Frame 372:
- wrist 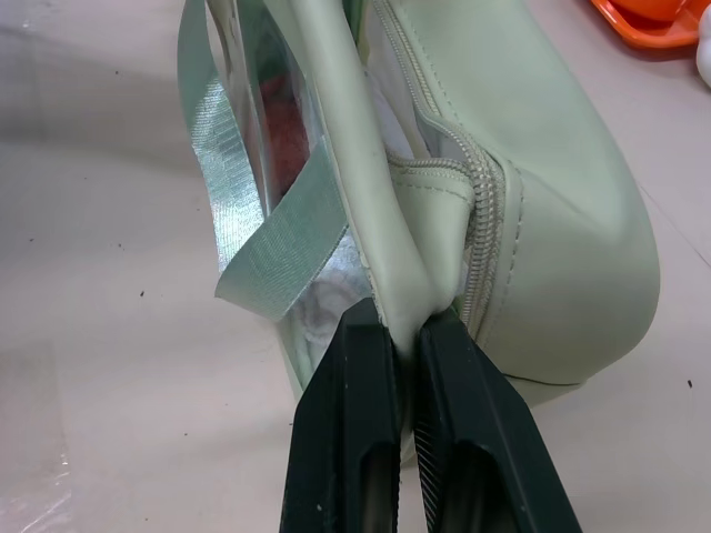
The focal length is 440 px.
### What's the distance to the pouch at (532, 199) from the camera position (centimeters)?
9.0cm.

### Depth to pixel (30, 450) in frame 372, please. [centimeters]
19.2cm.

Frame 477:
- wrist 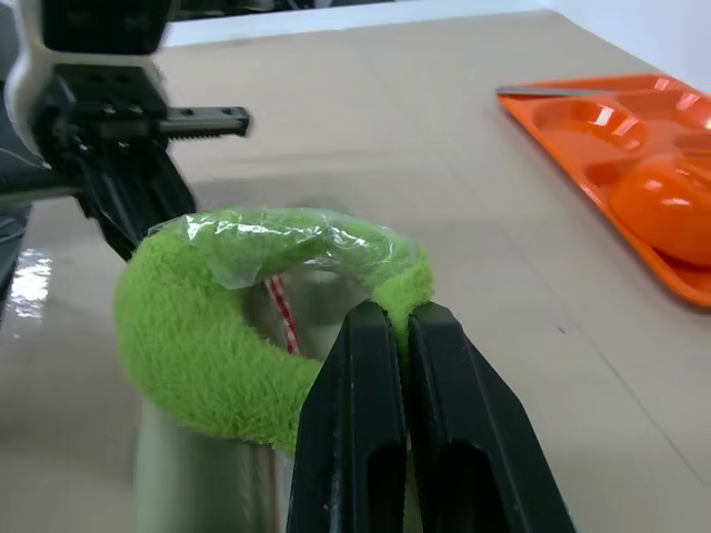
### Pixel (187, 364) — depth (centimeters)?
9.5cm.

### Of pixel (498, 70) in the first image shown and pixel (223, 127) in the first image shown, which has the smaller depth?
Pixel (498, 70) in the first image shown.

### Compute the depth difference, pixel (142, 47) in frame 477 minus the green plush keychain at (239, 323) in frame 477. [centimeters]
7.7cm.

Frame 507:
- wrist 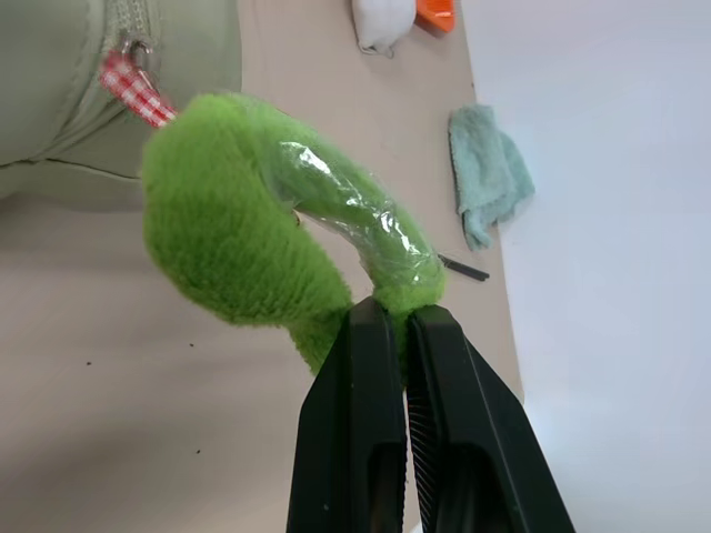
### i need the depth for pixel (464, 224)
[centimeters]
56.3cm.

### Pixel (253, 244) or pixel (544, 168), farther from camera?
Pixel (544, 168).

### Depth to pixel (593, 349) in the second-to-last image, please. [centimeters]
27.4cm.

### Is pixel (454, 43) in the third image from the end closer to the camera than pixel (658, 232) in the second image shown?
Yep.

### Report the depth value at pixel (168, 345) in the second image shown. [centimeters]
9.6cm.

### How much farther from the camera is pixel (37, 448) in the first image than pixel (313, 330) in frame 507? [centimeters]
10.0cm.

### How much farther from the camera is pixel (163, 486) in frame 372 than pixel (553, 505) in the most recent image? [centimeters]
13.3cm.

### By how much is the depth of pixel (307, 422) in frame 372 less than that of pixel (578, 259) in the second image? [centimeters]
26.2cm.

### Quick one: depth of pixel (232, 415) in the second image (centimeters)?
9.3cm.

